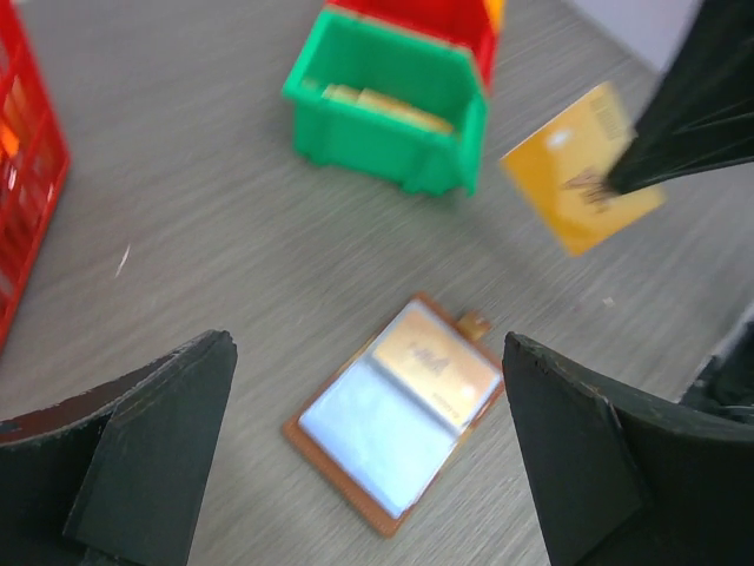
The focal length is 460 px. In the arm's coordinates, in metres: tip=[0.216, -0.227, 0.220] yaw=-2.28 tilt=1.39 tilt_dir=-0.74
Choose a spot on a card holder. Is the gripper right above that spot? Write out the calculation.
Card holder: pixel (378, 429)
Where the gripper would land: (325, 449)
Gap right in the image ~ 0.037 m
Gap up in the image ~ 0.013 m
Image right, in the arm's axes = (cos(yaw), sin(yaw)) = (cos(-2.28), sin(-2.28)) = (-0.651, -0.759)
Image up, in the arm's axes = (-sin(yaw), cos(yaw)) = (0.759, -0.651)
Move = gap right * image right + gap up * image up = 0.037 * (-0.651, -0.759) + 0.013 * (0.759, -0.651) = (-0.014, -0.037) m
Goal = tip + move = (0.216, -0.227) + (-0.014, -0.037) = (0.202, -0.264) m
Length of the move = sqrt((-0.014)**2 + (-0.037)**2) = 0.040 m
Lined up (within 0.02 m)? 0.040 >= 0.02, so no
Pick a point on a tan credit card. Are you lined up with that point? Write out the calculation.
Tan credit card: pixel (559, 165)
Where the gripper would land: (325, 449)
Gap right in the image ~ 0.094 m
Gap up in the image ~ 0.099 m
Image right, in the arm's axes = (cos(yaw), sin(yaw)) = (cos(-2.28), sin(-2.28)) = (-0.651, -0.759)
Image up, in the arm's axes = (-sin(yaw), cos(yaw)) = (0.759, -0.651)
Move = gap right * image right + gap up * image up = 0.094 * (-0.651, -0.759) + 0.099 * (0.759, -0.651) = (0.014, -0.136) m
Goal = tip + move = (0.216, -0.227) + (0.014, -0.136) = (0.230, -0.363) m
Length of the move = sqrt(0.014**2 + (-0.136)**2) = 0.137 m
Lined up (within 0.02 m)? 0.137 >= 0.02, so no
